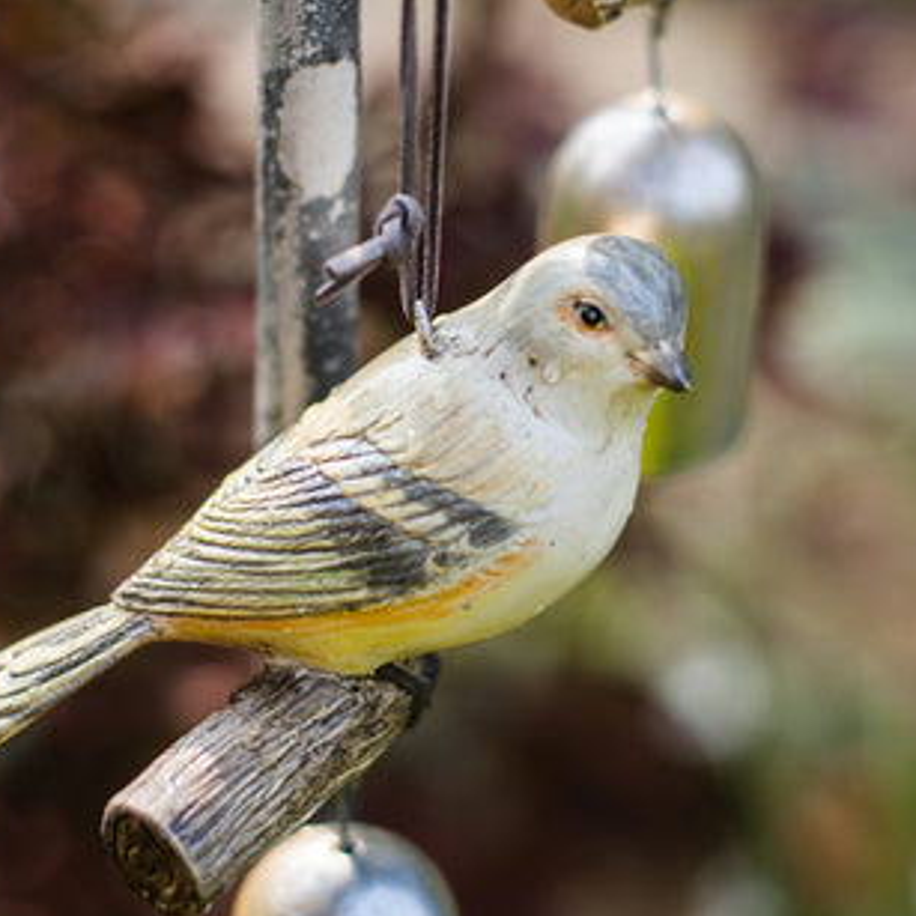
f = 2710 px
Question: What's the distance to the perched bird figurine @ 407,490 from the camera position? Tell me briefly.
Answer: Looking through the camera, the perched bird figurine @ 407,490 is about 0.359 meters away.

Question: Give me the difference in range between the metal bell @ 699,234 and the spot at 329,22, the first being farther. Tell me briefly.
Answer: The metal bell @ 699,234 sits deeper in the scene than the spot at 329,22, by 0.082 meters.

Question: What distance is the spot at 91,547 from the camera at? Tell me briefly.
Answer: The spot at 91,547 lies at roughly 0.564 meters from the camera.

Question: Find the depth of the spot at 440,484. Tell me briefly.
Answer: The range from the camera to the spot at 440,484 is 0.359 meters.

